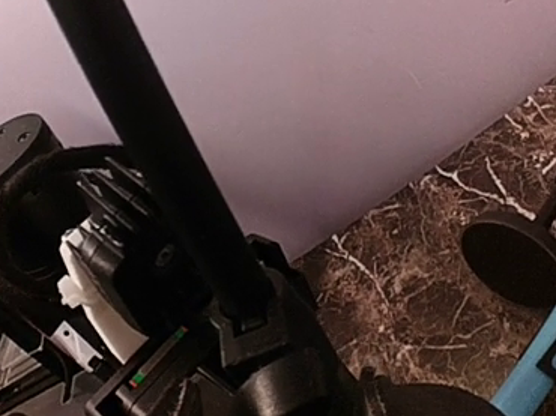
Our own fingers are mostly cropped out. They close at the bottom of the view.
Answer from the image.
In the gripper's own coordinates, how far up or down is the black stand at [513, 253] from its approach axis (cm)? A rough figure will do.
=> Down 16 centimeters.
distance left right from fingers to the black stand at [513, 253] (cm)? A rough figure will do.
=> Right 19 centimeters.
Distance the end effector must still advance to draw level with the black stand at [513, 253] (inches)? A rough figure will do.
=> 9 inches.
